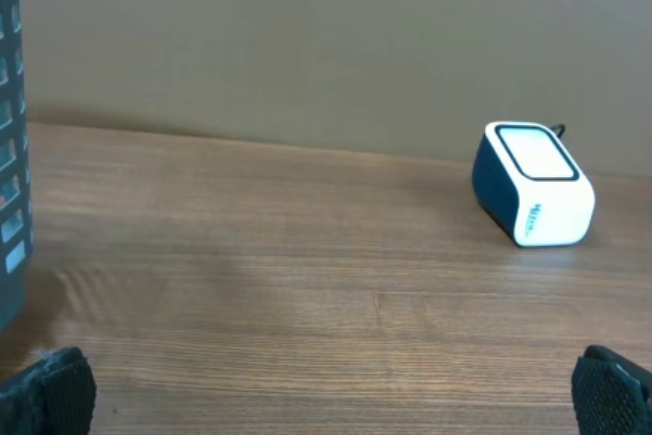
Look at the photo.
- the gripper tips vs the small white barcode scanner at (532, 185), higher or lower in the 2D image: lower
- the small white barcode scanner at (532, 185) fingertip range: 40.9 centimeters
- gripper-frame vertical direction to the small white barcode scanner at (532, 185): down
